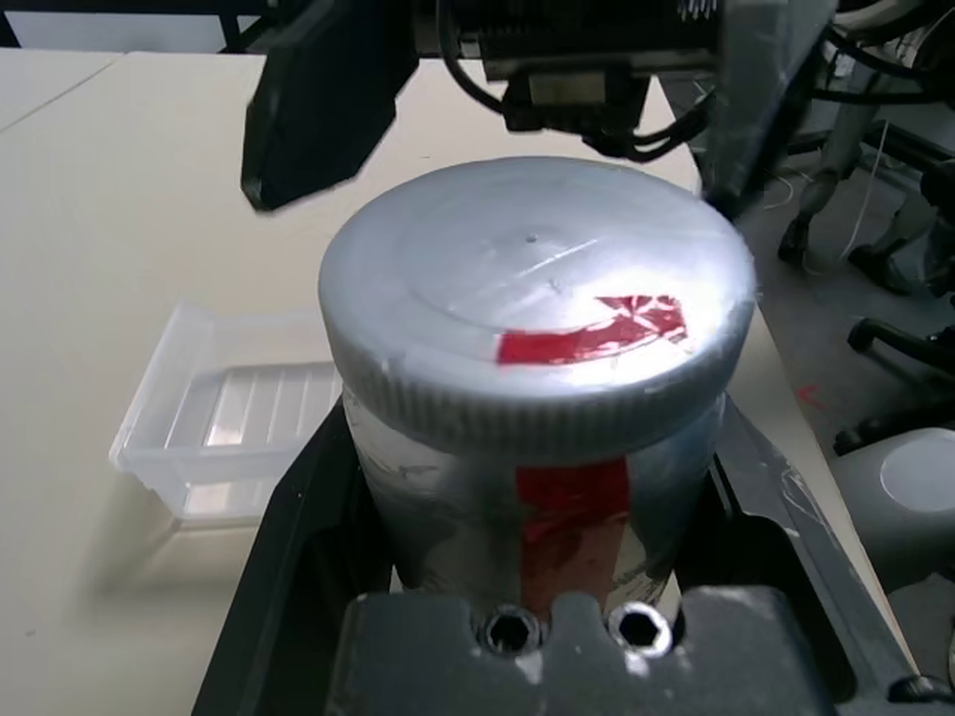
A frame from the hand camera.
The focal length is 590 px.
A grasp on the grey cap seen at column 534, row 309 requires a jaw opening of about 5.1 cm.
